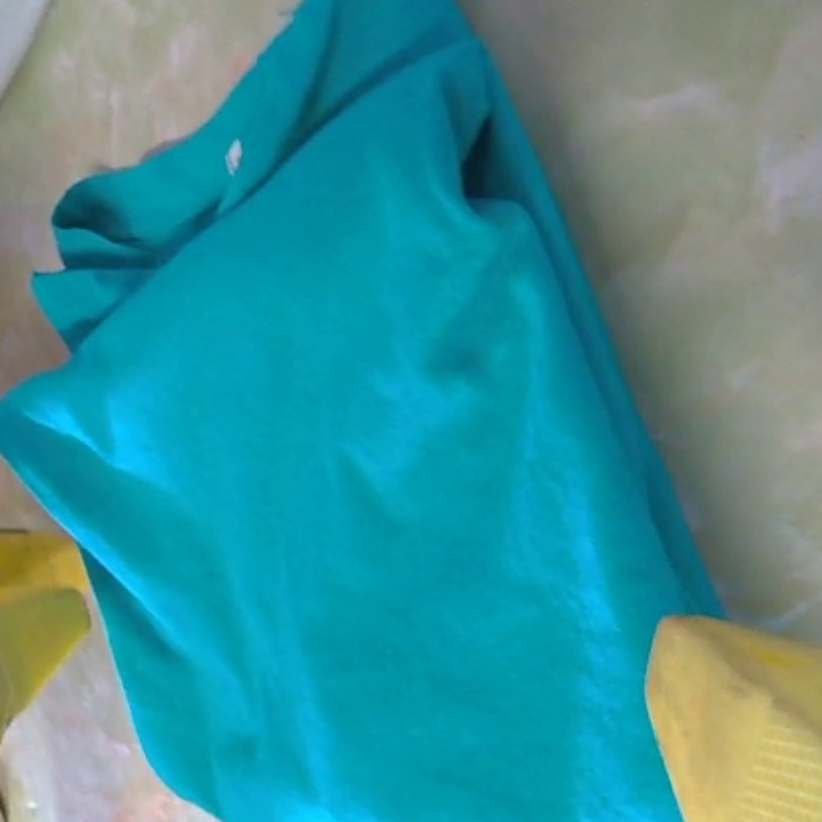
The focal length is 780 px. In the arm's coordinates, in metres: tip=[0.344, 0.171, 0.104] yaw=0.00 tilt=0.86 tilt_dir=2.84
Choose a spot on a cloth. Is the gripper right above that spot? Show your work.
Cloth: pixel (338, 445)
Spot straight below the gripper: (614, 502)
Error right in the picture: about -0.066 m
Error up in the picture: about -0.004 m
Picture right, in the arm's axes = (cos(yaw), sin(yaw)) = (cos(0.00), sin(0.00)) = (1.000, 0.000)
Picture up, in the arm's axes = (-sin(yaw), cos(yaw)) = (0.000, 1.000)
Move = error right * picture right + error up * picture up = -0.066 * (1.000, 0.000) + (-0.004) * (0.000, 1.000) = (-0.066, -0.004) m
New position = tip + move = (0.344, 0.171) + (-0.066, -0.004) = (0.278, 0.167) m
Length of the move = sqrt((-0.066)^2 + (-0.004)^2) = 0.066 m
Lined up (within 0.02 m)? 0.066 >= 0.02, so no
